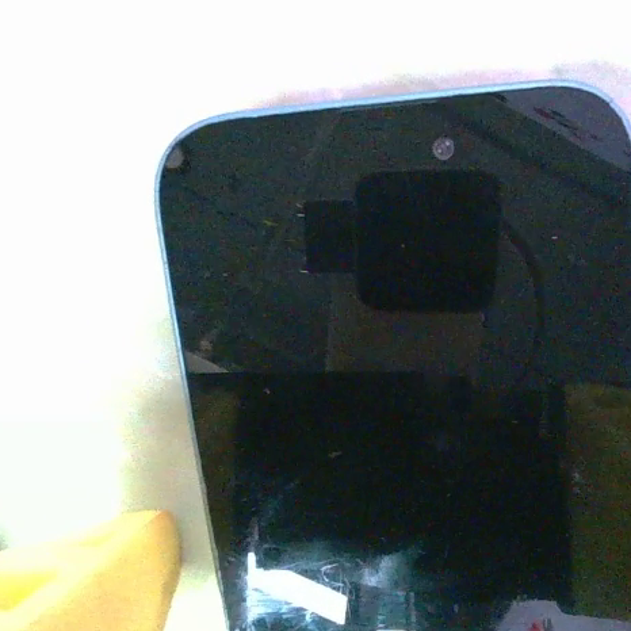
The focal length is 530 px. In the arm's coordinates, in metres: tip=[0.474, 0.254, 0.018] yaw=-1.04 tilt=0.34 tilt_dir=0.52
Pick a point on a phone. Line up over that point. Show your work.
Phone: at (401, 406)
Going straight down, the gripper lands at: (406, 530)
Gap right in the picture ≈ 0.000 m
Gap up in the picture ≈ 0.023 m
Picture right, in the arm's axes = (cos(yaw), sin(yaw)) = (cos(-1.04), sin(-1.04)) = (0.506, -0.862)
Picture up, in the arm's axes = (-sin(yaw), cos(yaw)) = (0.862, 0.506)
Move = gap right × picture right + gap up × picture up = 0.000 × (0.506, -0.862) + 0.023 × (0.862, 0.506) = (0.020, 0.012) m
Goal = tip + move = (0.474, 0.254) + (0.020, 0.012) = (0.494, 0.266) m
Distance to move = √(0.020² + 0.012²) = 0.023 m
Lined up before moving (within 0.02 m)? 0.023 ≥ 0.02, so no
